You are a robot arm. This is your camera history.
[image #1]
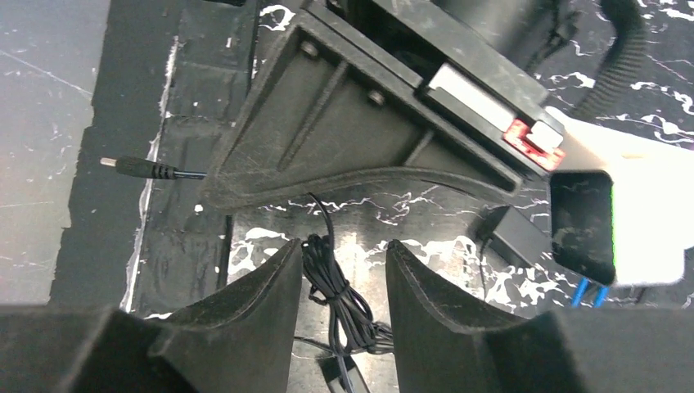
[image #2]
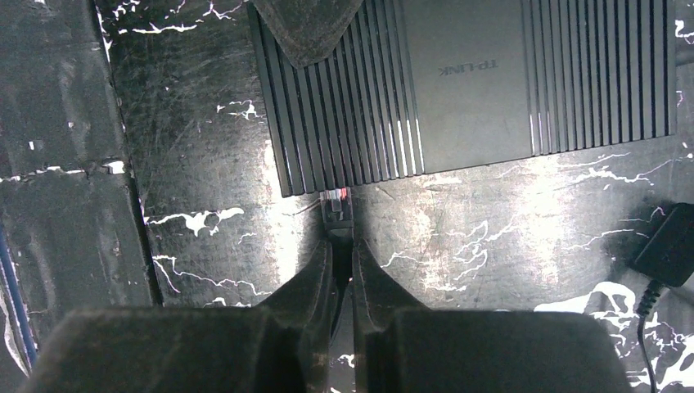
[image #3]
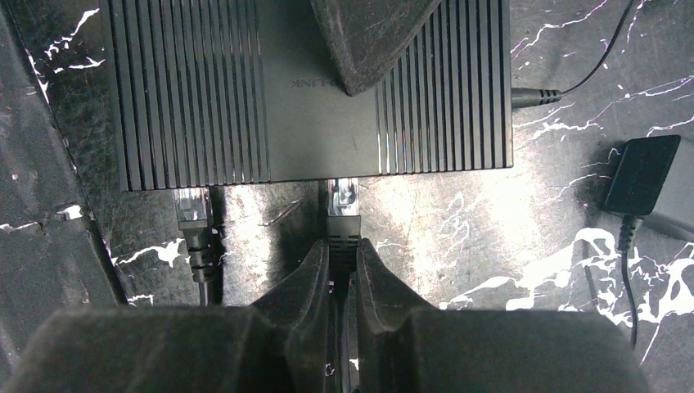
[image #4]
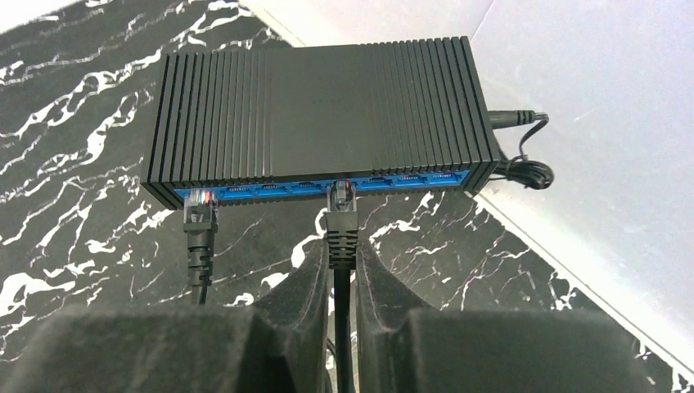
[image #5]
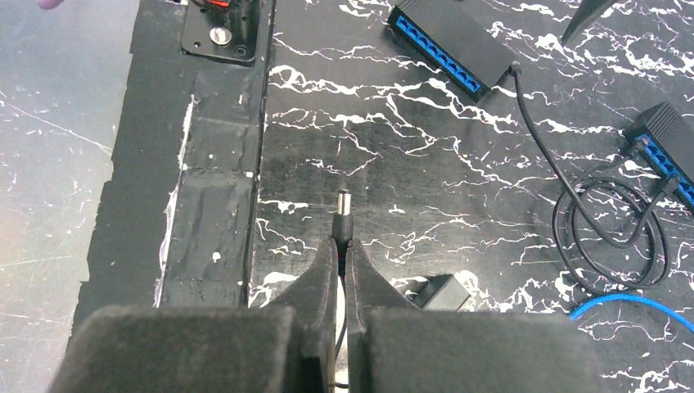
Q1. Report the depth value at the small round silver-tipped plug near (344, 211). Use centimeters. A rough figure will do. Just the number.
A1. 14

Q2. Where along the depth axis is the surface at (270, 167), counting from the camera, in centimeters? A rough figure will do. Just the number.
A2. 33

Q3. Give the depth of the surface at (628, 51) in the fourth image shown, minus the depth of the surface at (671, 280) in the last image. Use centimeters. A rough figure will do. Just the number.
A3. -20

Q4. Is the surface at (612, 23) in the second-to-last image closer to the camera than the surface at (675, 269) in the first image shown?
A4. Nope

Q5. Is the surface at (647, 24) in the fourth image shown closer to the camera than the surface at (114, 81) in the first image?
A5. Yep

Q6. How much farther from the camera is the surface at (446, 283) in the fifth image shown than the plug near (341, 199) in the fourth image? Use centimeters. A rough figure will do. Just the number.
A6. 18

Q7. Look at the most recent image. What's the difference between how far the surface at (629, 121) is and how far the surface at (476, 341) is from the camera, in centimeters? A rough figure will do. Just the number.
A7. 43

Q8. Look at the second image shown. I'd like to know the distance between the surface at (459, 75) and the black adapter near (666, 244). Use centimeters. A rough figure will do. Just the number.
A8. 12

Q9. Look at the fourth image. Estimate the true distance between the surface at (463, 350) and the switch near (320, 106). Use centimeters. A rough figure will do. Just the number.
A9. 11

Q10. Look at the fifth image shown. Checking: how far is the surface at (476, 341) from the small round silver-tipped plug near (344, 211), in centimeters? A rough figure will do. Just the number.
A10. 11

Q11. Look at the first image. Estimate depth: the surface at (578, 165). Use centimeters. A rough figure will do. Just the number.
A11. 12

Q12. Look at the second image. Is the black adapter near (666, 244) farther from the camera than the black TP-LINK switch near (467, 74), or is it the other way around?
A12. black adapter

